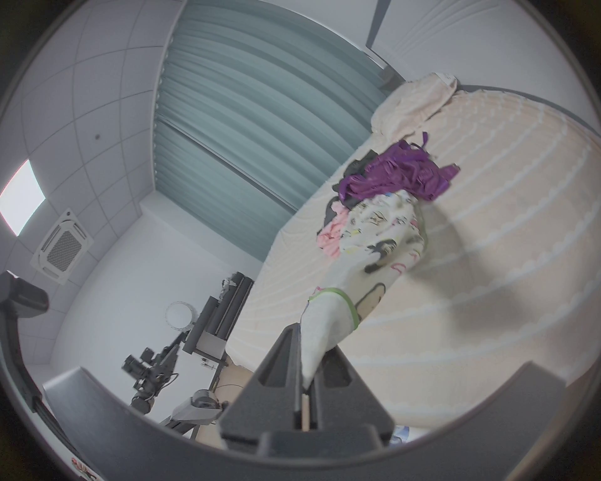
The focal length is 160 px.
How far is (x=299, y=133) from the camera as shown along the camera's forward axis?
55.42 inches

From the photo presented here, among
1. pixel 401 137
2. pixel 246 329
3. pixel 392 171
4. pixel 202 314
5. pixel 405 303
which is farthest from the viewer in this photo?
pixel 202 314

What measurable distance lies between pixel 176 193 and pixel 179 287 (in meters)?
1.714

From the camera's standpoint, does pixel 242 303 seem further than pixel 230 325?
Yes

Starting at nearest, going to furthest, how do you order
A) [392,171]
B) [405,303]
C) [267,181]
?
1. [405,303]
2. [392,171]
3. [267,181]

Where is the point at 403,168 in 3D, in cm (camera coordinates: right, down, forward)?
(27.5, -19.4, 36.5)

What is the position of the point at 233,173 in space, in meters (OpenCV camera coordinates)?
(-0.860, -0.865, 1.907)

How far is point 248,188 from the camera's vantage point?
6.633 feet

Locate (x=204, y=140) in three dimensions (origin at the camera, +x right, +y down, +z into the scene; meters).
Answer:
(-1.184, -1.246, 1.642)

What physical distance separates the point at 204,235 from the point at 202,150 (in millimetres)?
1606

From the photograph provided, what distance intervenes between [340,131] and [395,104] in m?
0.749

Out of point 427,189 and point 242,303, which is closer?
point 427,189

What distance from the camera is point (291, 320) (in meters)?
0.563

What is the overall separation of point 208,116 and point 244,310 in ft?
6.861

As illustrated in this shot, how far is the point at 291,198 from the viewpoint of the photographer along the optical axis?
197.2 centimetres

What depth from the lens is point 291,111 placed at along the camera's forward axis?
1263mm

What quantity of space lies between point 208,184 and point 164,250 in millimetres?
1655

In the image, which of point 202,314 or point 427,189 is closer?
point 427,189

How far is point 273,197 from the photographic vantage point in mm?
2034

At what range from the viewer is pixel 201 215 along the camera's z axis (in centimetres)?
271.9

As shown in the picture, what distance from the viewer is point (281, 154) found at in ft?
5.280

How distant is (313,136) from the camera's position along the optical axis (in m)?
1.397

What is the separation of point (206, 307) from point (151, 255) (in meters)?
1.497
